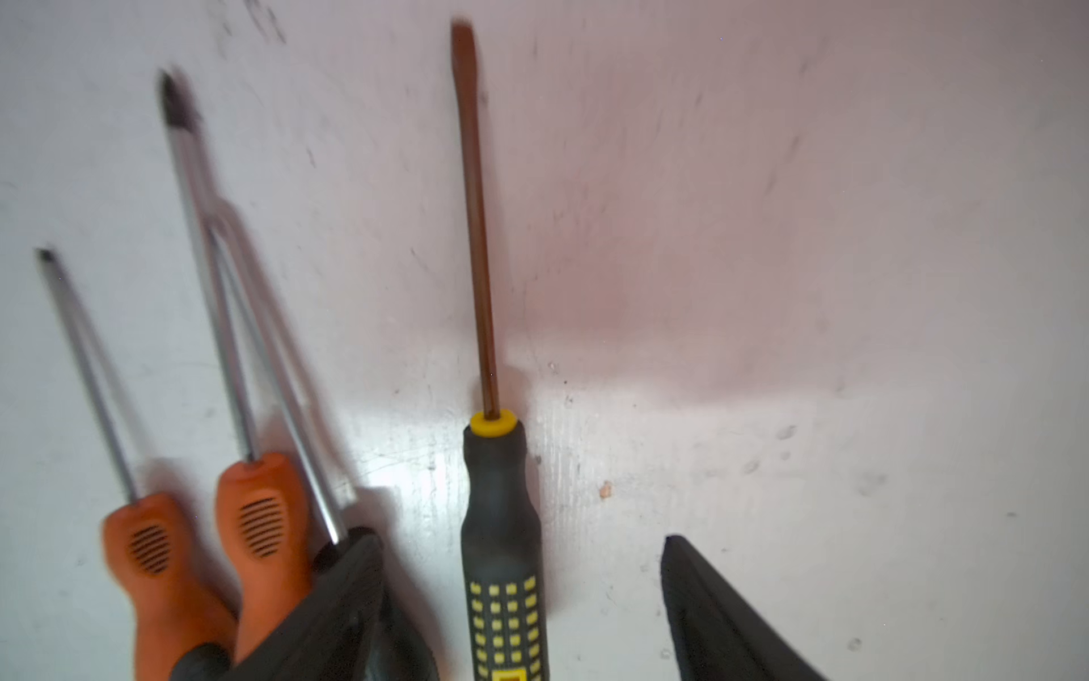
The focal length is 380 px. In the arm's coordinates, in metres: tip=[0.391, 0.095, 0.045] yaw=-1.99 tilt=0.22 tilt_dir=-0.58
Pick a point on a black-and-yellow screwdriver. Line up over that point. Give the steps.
Black-and-yellow screwdriver: at (498, 490)
Where the gripper would land: (531, 520)
Gap right in the picture ~ -0.009 m
Gap up in the picture ~ 0.009 m
Picture right, in the arm's axes = (cos(yaw), sin(yaw)) = (cos(-1.99), sin(-1.99)) = (-0.407, -0.913)
Picture up, in the arm's axes = (-sin(yaw), cos(yaw)) = (0.913, -0.407)
Move = gap right * picture right + gap up * picture up = -0.009 * (-0.407, -0.913) + 0.009 * (0.913, -0.407) = (0.012, 0.005) m
New position = tip + move = (0.391, 0.095) + (0.012, 0.005) = (0.403, 0.100) m
Length of the move = sqrt(0.012**2 + 0.005**2) = 0.013 m
Lined up already (within 0.02 m)? 0.013 < 0.02, so yes
